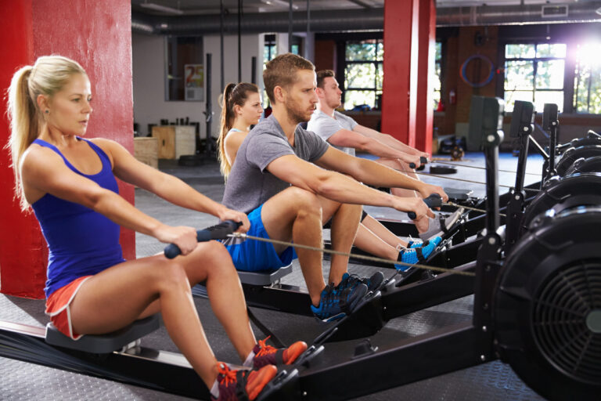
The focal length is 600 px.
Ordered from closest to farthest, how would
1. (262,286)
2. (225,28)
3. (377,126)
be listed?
(262,286) < (225,28) < (377,126)

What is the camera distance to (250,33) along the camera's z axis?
437 inches

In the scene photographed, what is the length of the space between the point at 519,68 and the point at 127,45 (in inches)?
490

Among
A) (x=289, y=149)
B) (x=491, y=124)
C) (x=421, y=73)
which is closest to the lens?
(x=491, y=124)

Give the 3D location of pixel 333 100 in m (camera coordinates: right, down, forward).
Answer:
(0.21, -0.62, 3.76)

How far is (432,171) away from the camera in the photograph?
8.66 meters

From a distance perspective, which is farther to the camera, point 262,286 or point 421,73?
point 421,73

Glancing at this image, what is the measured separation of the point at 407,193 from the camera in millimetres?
4055

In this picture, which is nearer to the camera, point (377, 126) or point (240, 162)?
point (240, 162)

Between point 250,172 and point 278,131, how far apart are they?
0.65ft

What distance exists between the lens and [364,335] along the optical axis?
2396 millimetres

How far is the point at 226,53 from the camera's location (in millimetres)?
12875

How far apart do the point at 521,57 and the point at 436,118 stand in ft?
7.72

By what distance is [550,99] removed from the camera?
14.0m

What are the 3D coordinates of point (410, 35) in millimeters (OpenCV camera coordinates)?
(1294, -1939, 7113)

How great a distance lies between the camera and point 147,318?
5.66ft

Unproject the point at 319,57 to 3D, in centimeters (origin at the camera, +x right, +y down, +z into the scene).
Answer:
(49, -364, 1538)

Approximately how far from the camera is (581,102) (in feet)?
45.2

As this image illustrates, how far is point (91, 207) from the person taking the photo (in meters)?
1.57

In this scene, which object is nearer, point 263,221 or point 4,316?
point 263,221

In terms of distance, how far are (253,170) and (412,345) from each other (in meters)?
1.05

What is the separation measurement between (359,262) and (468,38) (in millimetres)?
11790

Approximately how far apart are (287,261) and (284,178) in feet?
1.57
